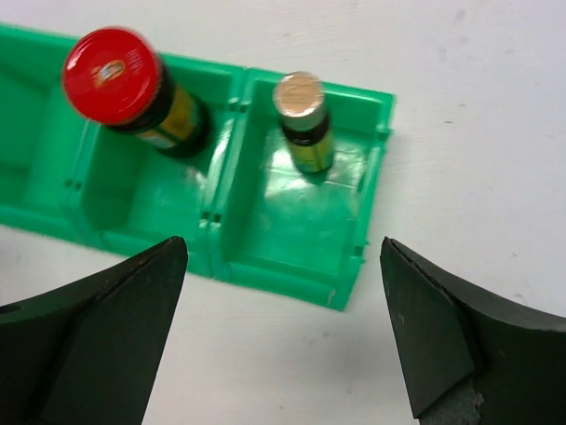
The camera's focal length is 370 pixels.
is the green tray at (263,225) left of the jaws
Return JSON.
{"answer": true}
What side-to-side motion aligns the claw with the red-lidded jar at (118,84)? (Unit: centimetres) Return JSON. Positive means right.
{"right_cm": -11.2}
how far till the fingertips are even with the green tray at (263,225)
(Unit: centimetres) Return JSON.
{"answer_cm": 13.0}
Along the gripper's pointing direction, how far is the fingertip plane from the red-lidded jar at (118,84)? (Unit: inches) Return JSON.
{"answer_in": 5.1}
